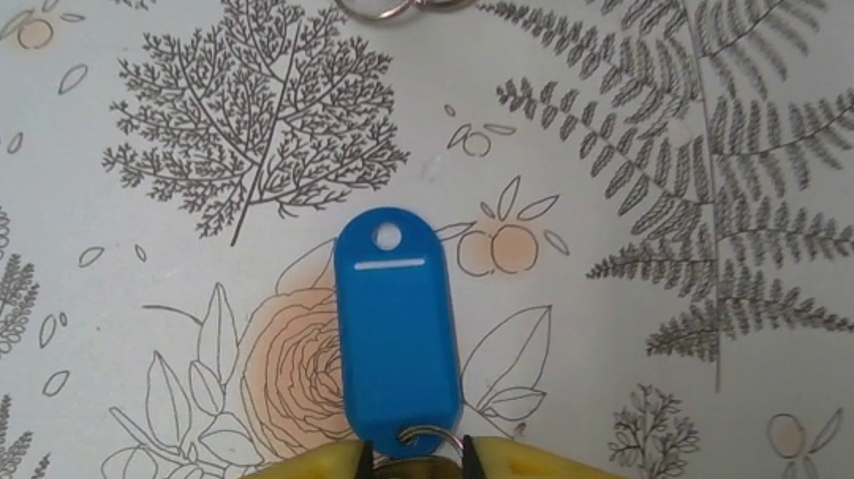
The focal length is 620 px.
For a 42 millimeters opening, is the blue oblong plastic-tagged key at [394, 304] narrow enough?
Answer: yes
Estimate the distance between the camera and the blue oblong plastic-tagged key at [394, 304]. Use millimetres.
Answer: 121
How long does the blue oblong plastic-tagged key at [394, 304] measure from end to end, in millimetres?
Answer: 49
